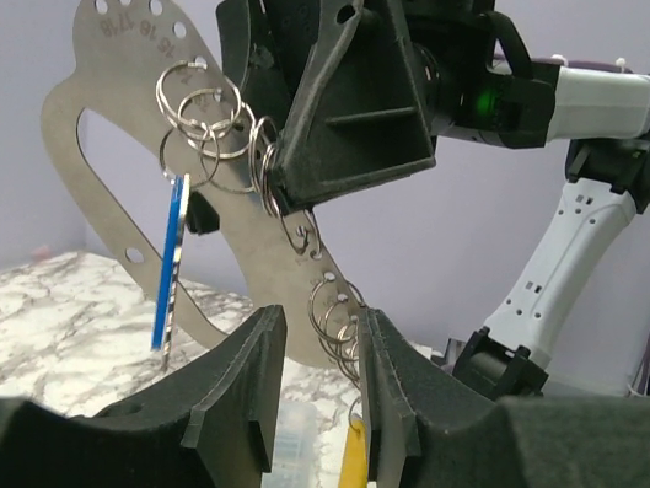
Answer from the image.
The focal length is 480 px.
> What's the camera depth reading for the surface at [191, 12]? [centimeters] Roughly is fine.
82 centimetres.
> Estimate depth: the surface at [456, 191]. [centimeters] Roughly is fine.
77 centimetres.
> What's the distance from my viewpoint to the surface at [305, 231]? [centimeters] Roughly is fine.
15 centimetres.
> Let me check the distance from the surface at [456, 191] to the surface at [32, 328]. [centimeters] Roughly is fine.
65 centimetres.
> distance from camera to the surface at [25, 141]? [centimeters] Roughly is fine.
81 centimetres.
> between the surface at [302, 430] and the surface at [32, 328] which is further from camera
The surface at [32, 328].
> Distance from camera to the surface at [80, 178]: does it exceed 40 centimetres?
No.
